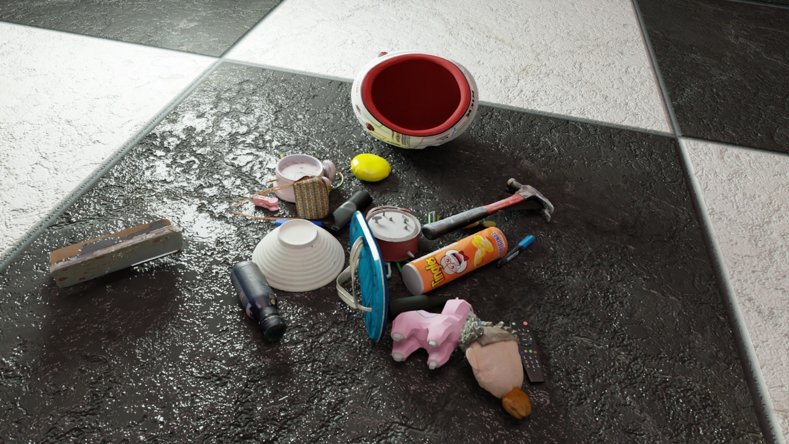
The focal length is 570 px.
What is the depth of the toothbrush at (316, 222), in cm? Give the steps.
Edge pixels: (274, 222), (326, 222)
Physical size parallel to the image plane ≈ 10.8 cm
Size in the image = 326 - 274 = 52 px
Depth = focal length · physical size / size in the image = 570 · 10.8 / 52 = 118.4 cm
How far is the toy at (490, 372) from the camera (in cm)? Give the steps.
Edge pixels: (471, 313), (525, 417)
Physical size parallel to the image plane ≈ 18.6 cm
Size in the image = √((525 - 471)² + (417 - 313)²) = 117 px
Depth = focal length · physical size / size in the image = 570 · 18.6 / 117 = 90.6 cm
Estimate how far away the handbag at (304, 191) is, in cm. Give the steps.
Edge pixels: (231, 207), (329, 207)
Physical size parallel to the image plane ≈ 20.0 cm
Size in the image = 329 - 231 = 98 px
Depth = focal length · physical size / size in the image = 570 · 20.0 / 98 = 116.3 cm
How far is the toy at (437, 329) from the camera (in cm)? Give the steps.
Edge pixels: (393, 359), (470, 304)
Physical size parallel to the image plane ≈ 15.7 cm
Size in the image = √((470 - 393)² + (359 - 304)²) = 95 px
Depth = focal length · physical size / size in the image = 570 · 15.7 / 95 = 94.2 cm
